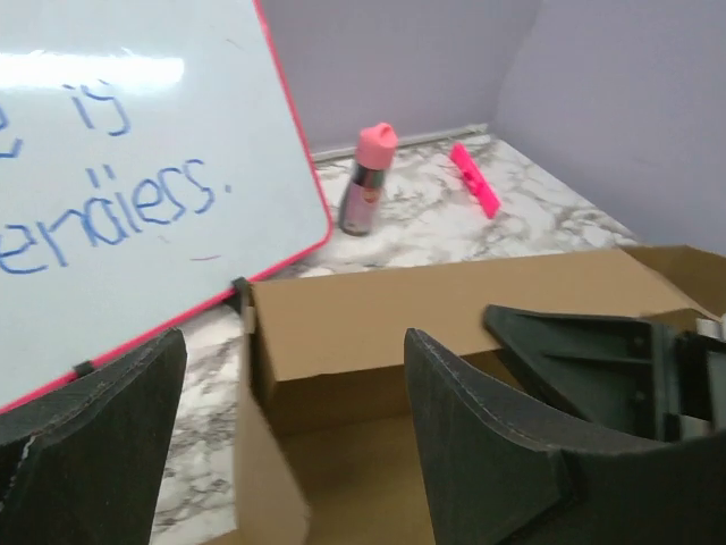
Prompt: With a reach of 8.1 inches from the fingertips, would the gripper be unable to touch the cardboard at (330, 491) without moving the arm? Answer yes or no.
Response: Yes

Prompt: Which horizontal direction does the whiteboard at (73, 175) take toward the cardboard at (330, 491) in this image, right or left?
Response: Right

Prompt: The whiteboard at (73, 175) is the target. Which way does the pink-capped bottle at (377, 136) have to move in the image to reach it, right or left?
Response: Left

Prompt: In this photo, which way must the cardboard at (330, 491) travel vertically to reach the pink-capped bottle at (377, 136): up or down?
Response: Up

